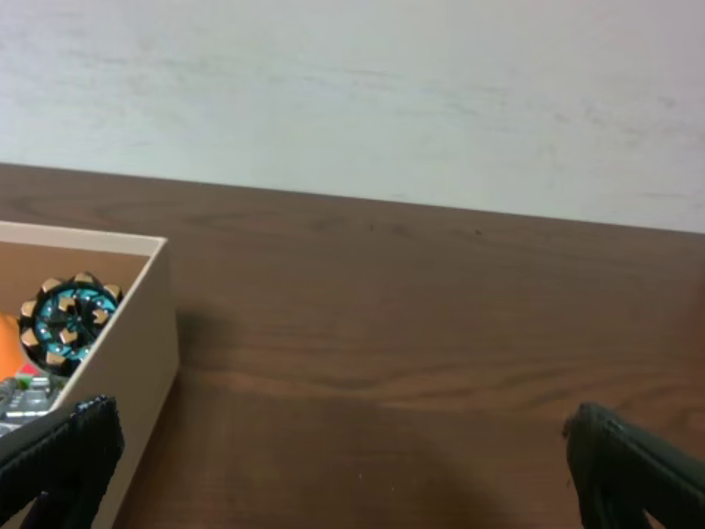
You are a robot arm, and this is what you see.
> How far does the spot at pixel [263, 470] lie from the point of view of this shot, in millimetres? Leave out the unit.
267
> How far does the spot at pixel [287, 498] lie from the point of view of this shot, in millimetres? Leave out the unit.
254
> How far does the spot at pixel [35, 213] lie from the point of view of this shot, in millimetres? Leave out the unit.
483
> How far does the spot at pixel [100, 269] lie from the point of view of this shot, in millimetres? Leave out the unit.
280
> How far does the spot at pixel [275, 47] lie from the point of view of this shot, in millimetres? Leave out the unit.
521
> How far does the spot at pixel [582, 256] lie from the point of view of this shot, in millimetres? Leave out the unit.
539
